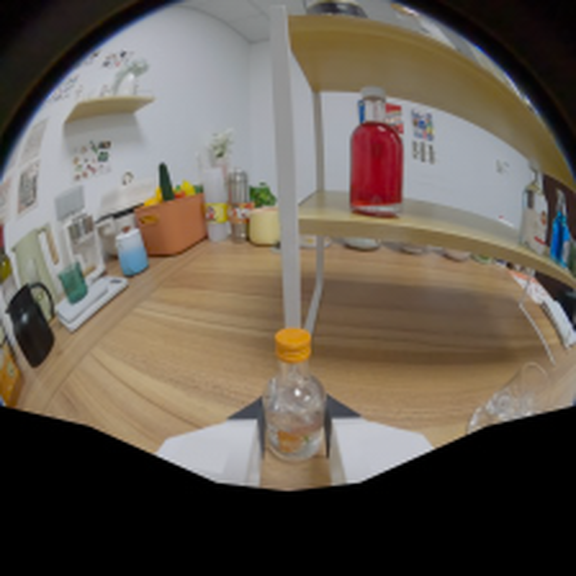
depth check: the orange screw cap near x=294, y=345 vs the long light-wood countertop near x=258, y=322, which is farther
long light-wood countertop
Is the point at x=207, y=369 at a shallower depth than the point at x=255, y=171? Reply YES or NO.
YES
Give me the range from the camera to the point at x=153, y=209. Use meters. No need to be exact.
0.48
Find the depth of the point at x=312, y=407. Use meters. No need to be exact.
0.10
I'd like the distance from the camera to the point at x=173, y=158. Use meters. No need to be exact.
0.88
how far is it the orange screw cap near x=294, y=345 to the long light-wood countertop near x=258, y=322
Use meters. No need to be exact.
0.21
